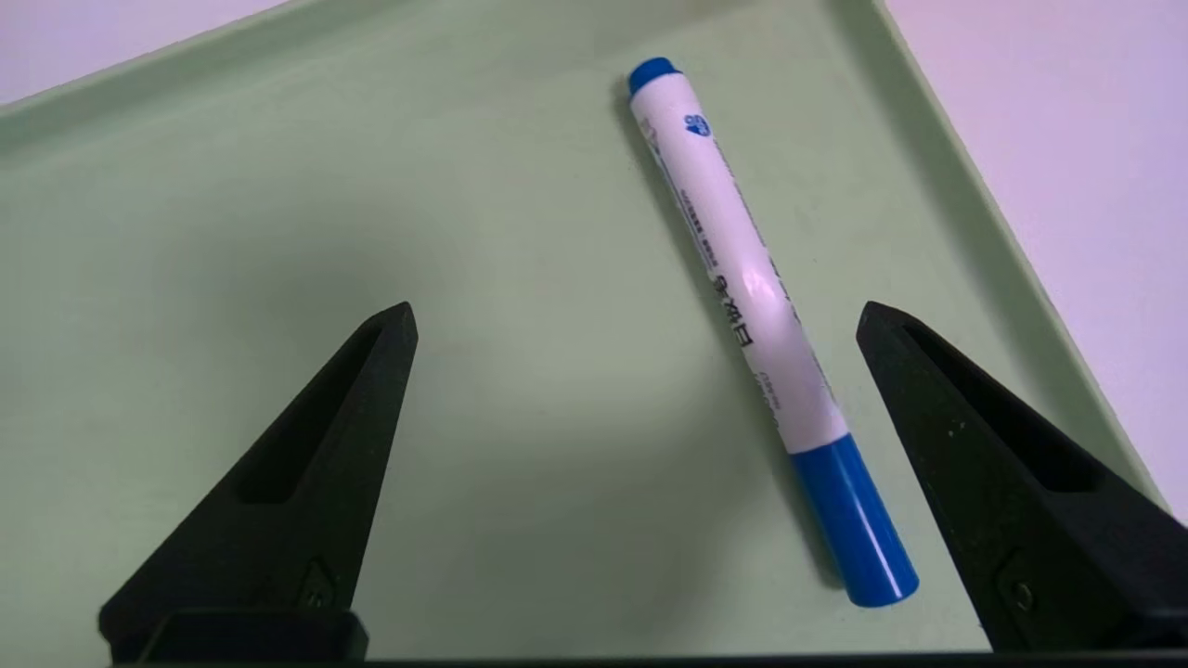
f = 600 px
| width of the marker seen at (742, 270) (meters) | 0.015 |
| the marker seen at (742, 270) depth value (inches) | 5.8 |
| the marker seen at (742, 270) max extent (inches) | 5.7 |
